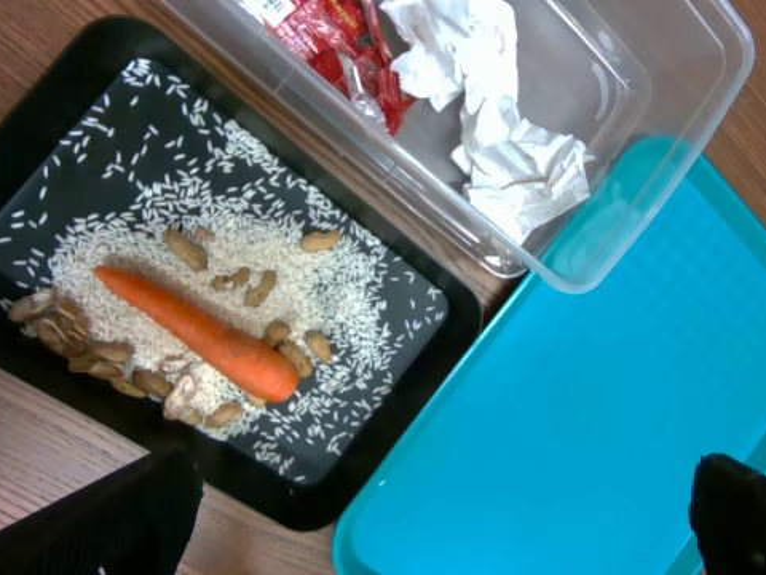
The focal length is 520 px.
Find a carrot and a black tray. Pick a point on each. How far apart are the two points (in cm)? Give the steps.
Carrot: pixel (248, 361), depth ≈ 30.6 cm
Black tray: pixel (117, 40), depth ≈ 28.1 cm
Difference in the image plane ≈ 19.0 cm
Depth difference = 30.6 - 28.1 = 2.5 cm
Straight-line distance = sqrt(difference in the image plane^2 + depth difference^2) = sqrt(19.0^2 + 2.5^2) = 19.2 cm
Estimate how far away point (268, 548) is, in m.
0.358
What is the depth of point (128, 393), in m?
0.305
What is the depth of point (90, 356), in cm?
29.7
